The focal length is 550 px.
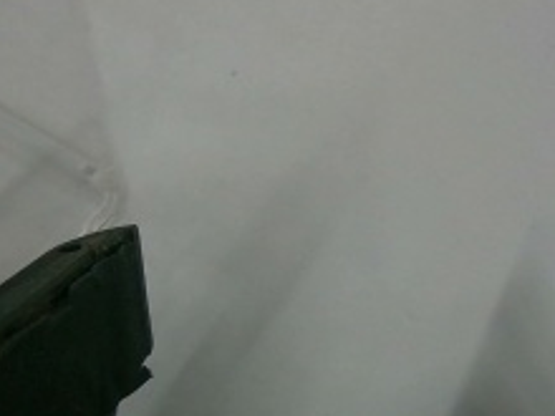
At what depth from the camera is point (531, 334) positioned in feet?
0.41

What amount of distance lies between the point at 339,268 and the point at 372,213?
0.02m

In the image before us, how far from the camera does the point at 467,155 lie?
6.04 inches

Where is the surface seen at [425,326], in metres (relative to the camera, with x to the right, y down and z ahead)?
(0.035, 0.028, 0.124)

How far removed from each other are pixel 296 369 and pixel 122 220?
52 millimetres

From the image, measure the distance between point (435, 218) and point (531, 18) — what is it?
0.10 meters

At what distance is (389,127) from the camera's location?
0.15m

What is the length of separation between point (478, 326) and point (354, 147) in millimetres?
58

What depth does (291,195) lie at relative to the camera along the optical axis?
14.0cm

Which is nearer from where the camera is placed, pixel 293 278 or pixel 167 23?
pixel 293 278

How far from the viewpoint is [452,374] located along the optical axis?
11.9cm

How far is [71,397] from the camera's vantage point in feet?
0.24

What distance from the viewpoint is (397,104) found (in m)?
0.16

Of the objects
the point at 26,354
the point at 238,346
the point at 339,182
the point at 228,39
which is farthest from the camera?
the point at 228,39

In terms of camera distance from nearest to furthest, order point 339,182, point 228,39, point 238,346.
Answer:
point 238,346, point 339,182, point 228,39

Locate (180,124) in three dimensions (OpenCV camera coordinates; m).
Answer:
(-0.024, -0.021, 0.148)

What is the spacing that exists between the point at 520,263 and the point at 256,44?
0.10 metres

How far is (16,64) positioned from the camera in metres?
0.15

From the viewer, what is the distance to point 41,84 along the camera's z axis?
0.15 metres

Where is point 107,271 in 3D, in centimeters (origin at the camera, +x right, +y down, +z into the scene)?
(-2.3, 0.9, 8.1)

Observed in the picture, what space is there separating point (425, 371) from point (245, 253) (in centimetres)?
4.9

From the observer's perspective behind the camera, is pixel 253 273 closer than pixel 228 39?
Yes

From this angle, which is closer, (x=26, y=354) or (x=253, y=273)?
(x=26, y=354)
